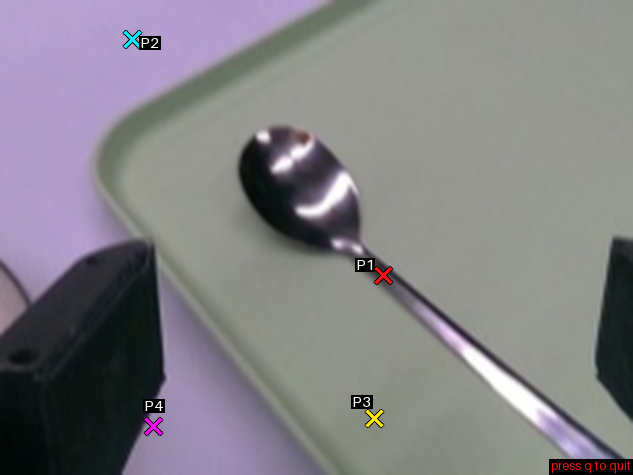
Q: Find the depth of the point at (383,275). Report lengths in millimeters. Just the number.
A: 203
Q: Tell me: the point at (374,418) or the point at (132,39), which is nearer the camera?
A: point at (374,418)
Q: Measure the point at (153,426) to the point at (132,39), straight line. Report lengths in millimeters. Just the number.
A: 202
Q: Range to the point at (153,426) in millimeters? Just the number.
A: 181
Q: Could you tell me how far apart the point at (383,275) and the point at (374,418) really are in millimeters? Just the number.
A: 48
